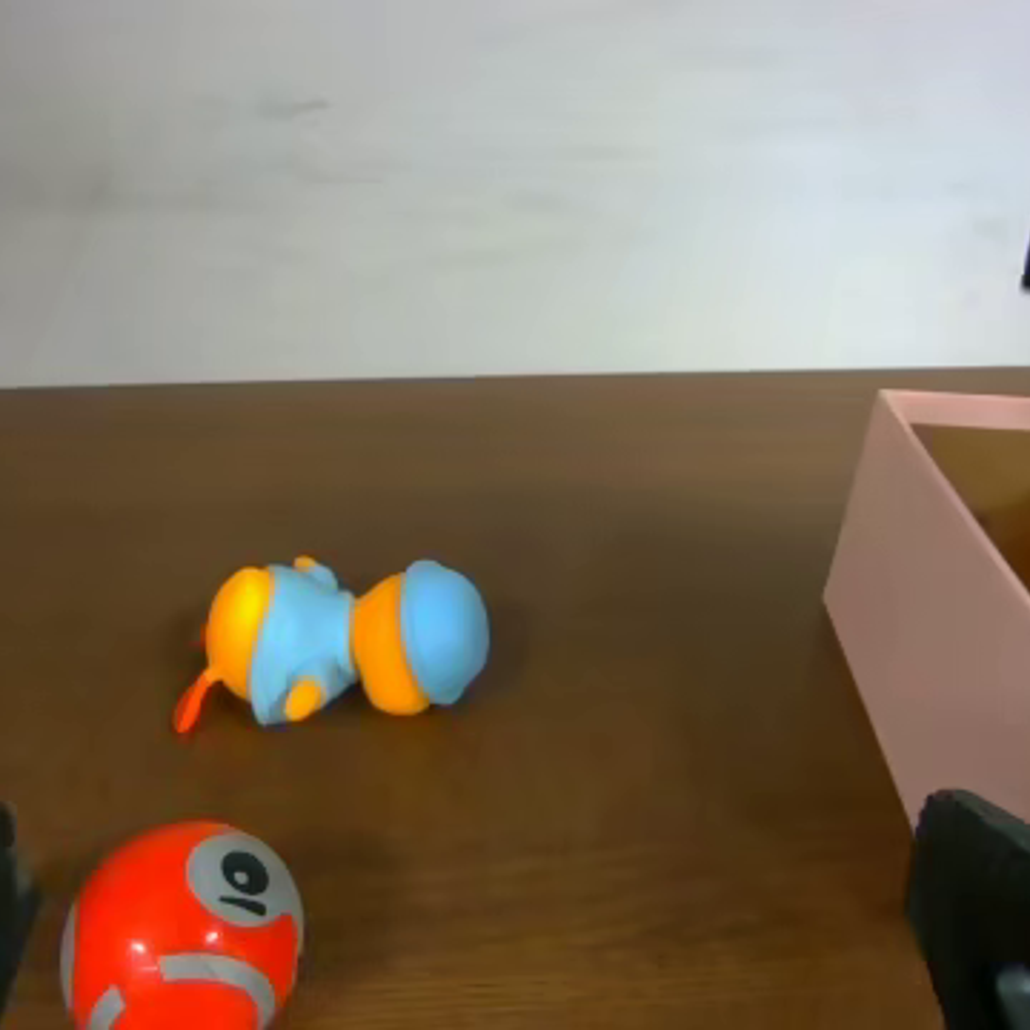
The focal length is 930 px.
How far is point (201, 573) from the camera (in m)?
0.43
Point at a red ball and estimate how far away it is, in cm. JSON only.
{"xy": [184, 916], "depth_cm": 21.4}
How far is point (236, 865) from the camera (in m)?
0.23
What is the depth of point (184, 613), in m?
0.40
